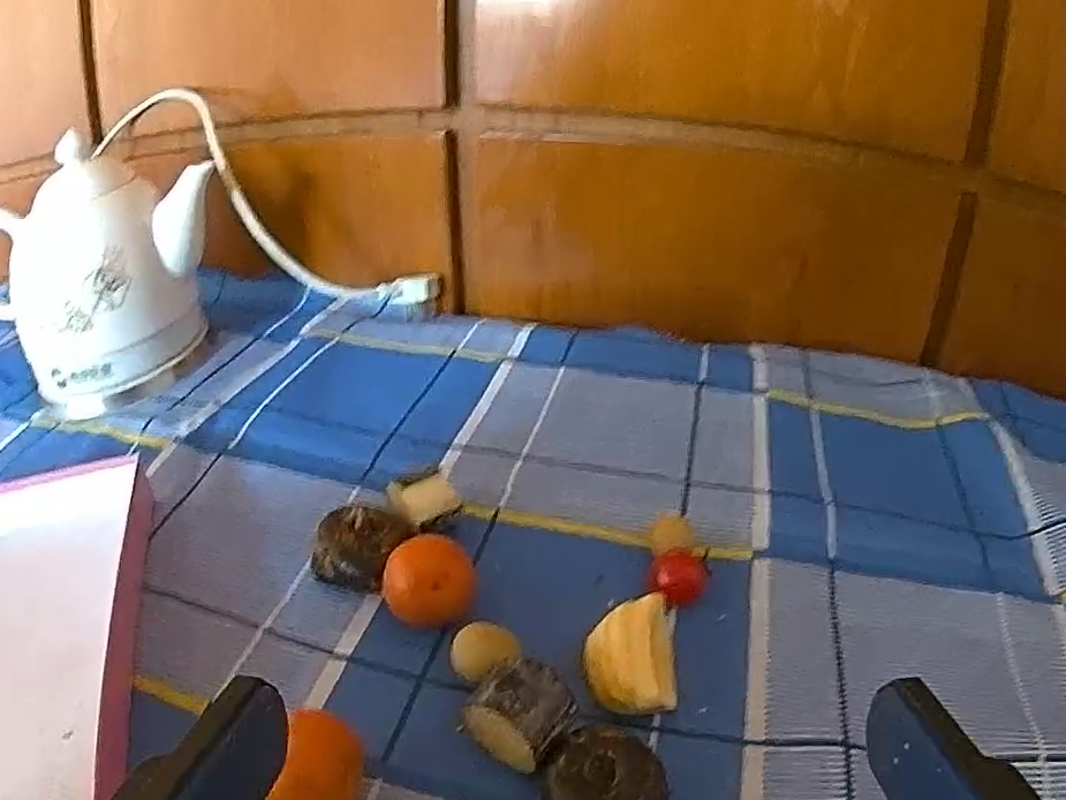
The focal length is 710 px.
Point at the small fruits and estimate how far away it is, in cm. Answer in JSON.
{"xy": [497, 657], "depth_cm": 26.8}
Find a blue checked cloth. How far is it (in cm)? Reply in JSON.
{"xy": [937, 589], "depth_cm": 32.5}
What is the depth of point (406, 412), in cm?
43.1
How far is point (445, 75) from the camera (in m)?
0.461
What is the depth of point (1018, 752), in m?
0.243
